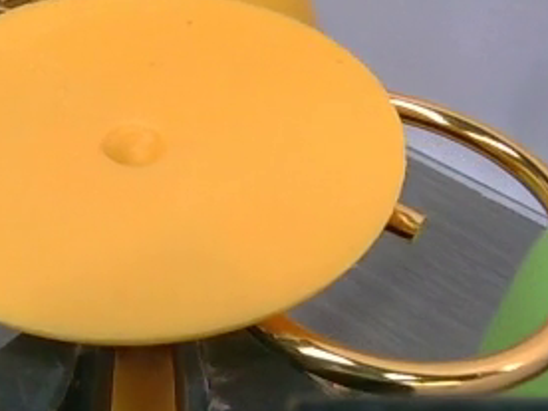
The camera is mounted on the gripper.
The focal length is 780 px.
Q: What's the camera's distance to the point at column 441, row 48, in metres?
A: 0.542 metres.
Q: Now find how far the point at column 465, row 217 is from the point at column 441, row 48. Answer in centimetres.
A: 11.4 centimetres.
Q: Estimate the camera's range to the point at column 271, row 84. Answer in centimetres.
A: 12.1 centimetres.
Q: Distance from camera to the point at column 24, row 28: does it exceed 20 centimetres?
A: Nope.
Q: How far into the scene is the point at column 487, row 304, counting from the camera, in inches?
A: 18.6 inches.
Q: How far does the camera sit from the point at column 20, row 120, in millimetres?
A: 107 millimetres.
